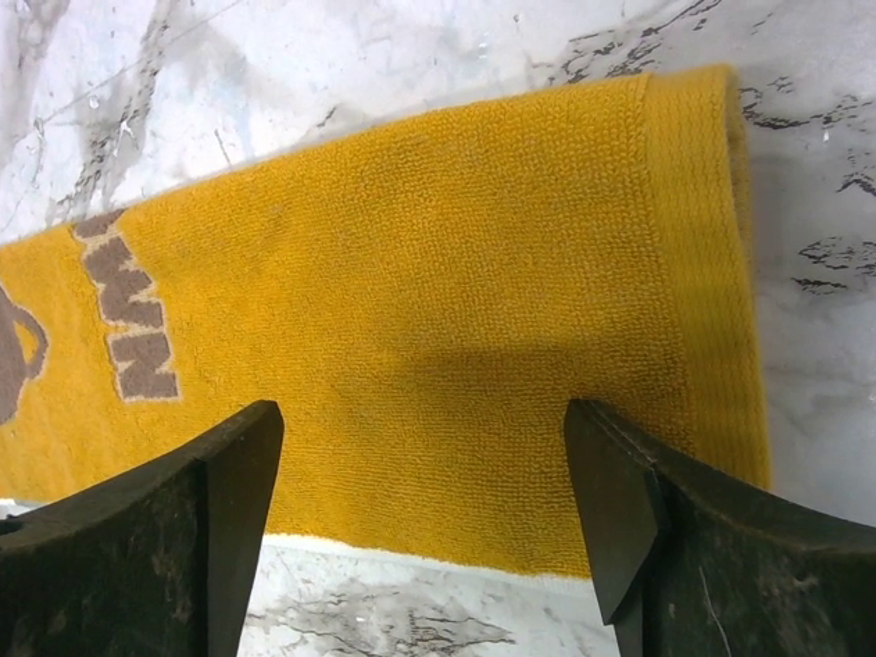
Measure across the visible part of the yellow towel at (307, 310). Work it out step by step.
Physical span ≈ 12.3 cm
Edges: (284, 157), (342, 540)
Span in pixels = sqrt((342 - 284)^2 + (540 - 157)^2) = 387 px
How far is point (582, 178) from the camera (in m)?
0.127
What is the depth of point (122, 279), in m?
0.228
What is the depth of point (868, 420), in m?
0.121
